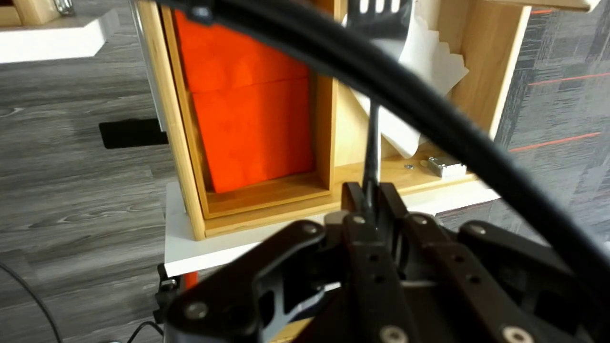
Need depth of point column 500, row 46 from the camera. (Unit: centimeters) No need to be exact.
41 cm.
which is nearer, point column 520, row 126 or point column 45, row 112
Point column 45, row 112.
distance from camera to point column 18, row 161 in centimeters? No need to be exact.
104 cm.
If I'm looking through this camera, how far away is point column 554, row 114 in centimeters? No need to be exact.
175 cm.
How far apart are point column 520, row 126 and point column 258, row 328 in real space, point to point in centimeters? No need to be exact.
196 cm.
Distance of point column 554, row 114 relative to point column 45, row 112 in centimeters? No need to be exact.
213 cm.
